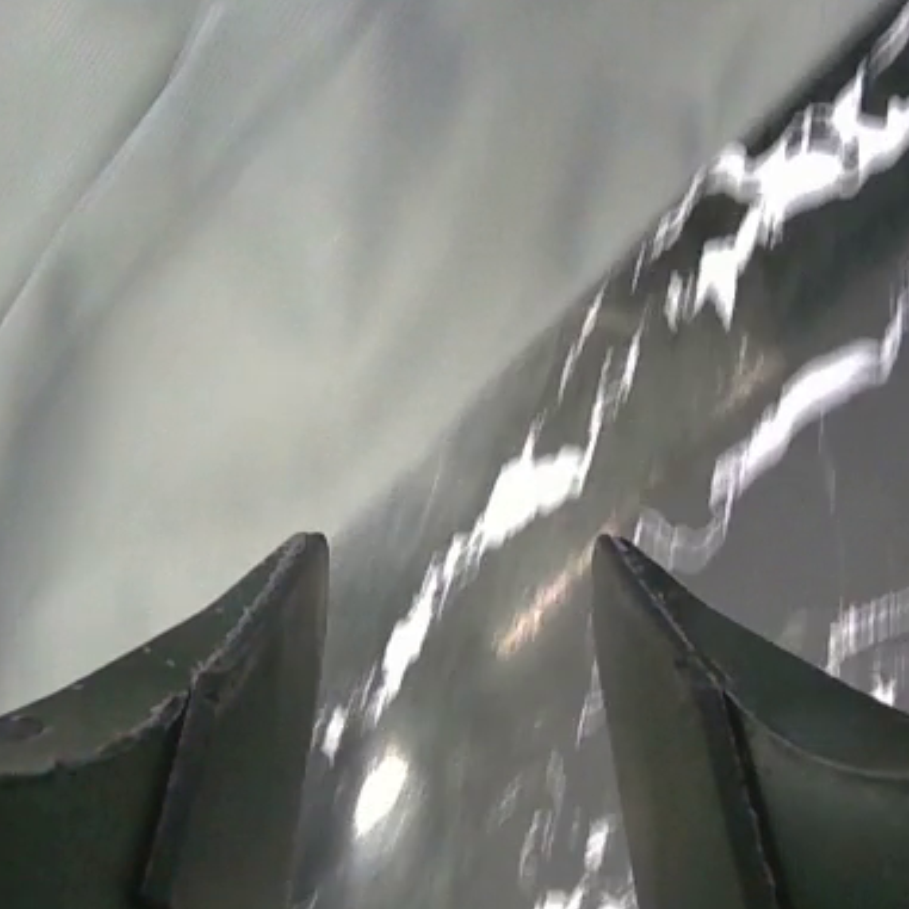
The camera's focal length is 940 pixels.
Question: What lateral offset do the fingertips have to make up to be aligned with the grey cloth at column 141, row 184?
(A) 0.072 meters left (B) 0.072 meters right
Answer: (A) 0.072 meters left

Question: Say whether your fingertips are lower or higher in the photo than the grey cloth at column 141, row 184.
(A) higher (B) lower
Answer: (B) lower

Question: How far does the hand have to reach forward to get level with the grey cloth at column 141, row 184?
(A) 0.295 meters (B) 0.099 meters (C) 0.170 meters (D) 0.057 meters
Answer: (B) 0.099 meters

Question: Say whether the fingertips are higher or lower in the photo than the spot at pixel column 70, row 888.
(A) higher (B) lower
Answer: (A) higher

